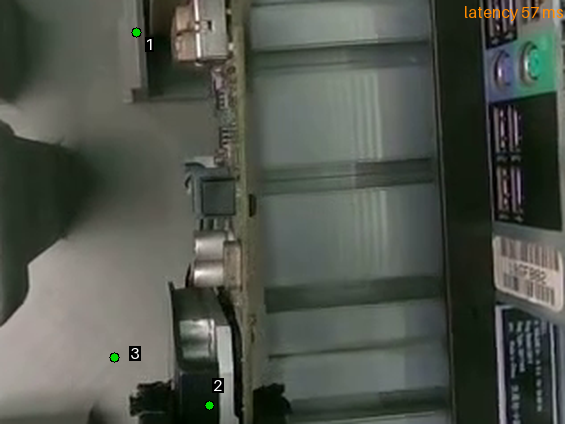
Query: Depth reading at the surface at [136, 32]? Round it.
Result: The surface at [136, 32] sits about 18 cm away.
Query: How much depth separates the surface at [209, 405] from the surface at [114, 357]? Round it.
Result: Looks like 9 cm.
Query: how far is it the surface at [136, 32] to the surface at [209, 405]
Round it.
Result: 10 cm
